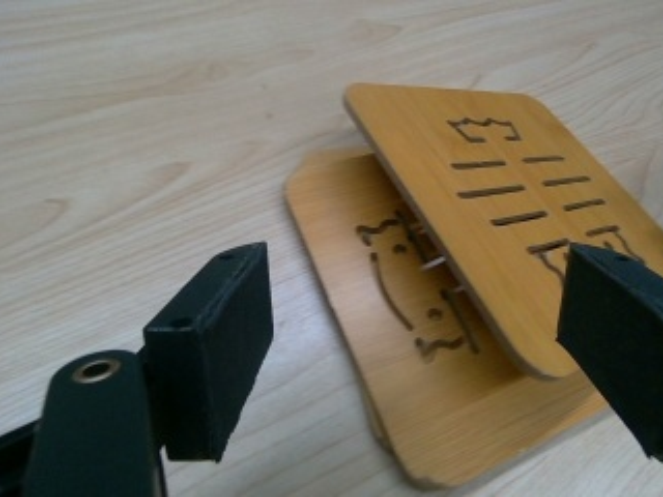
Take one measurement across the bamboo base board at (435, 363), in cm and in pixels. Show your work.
True span ≈ 12.1 cm
Edge pixels: (294, 217), (521, 452)
Span in the image = √((521 − 294)² + (452 − 217)²) = 327 px
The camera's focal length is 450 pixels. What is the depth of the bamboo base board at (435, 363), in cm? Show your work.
Distance = focal length × true span / span in the image = 450 × 12.1 / 327 = 16.7 cm
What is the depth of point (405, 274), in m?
0.178
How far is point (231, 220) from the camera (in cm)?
18.8
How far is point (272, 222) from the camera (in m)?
0.191
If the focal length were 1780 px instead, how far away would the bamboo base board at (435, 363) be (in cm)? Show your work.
Distance = focal length × true span / span in the image = 1780 × 12.1 / 327 = 65.9 cm
